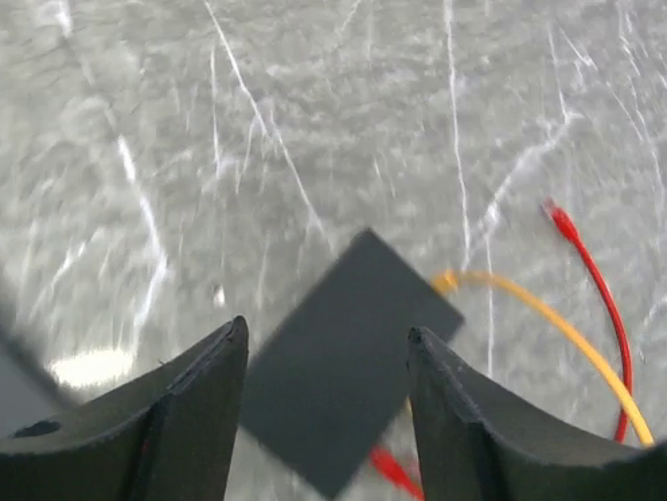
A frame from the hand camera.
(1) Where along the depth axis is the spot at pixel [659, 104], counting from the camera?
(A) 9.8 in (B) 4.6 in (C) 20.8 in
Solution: (C)
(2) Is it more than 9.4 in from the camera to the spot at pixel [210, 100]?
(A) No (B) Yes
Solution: (B)
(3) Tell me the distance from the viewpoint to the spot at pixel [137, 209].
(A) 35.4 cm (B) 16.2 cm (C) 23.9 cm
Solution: (A)
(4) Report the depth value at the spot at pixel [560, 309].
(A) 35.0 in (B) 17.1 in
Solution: (B)
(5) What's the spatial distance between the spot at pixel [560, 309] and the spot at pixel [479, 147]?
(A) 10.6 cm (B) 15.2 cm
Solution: (B)
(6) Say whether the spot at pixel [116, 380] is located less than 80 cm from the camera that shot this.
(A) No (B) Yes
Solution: (B)
